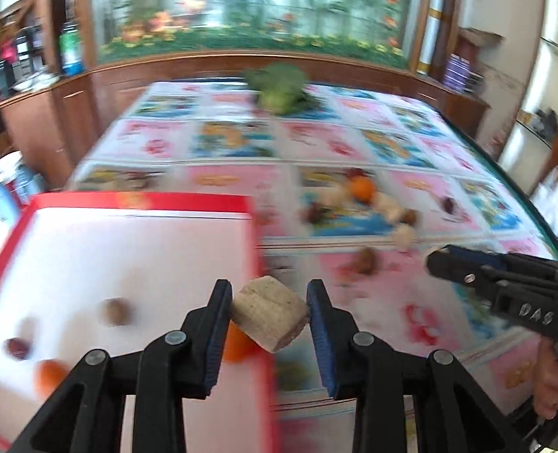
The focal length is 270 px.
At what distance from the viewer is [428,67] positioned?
4.364 ft

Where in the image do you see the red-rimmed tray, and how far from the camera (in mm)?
(138, 204), 248 mm

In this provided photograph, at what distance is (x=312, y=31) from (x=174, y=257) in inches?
54.65

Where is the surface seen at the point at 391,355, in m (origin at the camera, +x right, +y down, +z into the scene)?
(0.034, 0.039, 0.071)

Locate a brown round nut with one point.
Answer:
(117, 312)

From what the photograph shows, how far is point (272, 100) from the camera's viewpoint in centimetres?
45.8

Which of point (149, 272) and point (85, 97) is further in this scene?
point (85, 97)

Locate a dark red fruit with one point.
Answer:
(17, 346)

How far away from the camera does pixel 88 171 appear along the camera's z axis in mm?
299

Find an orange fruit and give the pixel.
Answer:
[50, 376]

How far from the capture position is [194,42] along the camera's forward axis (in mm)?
1053

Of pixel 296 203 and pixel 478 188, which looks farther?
pixel 478 188

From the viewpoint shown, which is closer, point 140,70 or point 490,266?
point 490,266

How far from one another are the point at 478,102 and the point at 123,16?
206.0cm

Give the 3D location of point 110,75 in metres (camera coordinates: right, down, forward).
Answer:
(-0.838, -0.757, 1.006)

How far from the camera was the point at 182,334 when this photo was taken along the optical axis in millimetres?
76

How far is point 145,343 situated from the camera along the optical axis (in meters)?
0.168

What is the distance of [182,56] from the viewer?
103.5cm

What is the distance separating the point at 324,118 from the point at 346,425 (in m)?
0.496

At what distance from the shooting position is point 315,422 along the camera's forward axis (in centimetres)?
14.9

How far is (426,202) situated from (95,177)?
0.450 meters
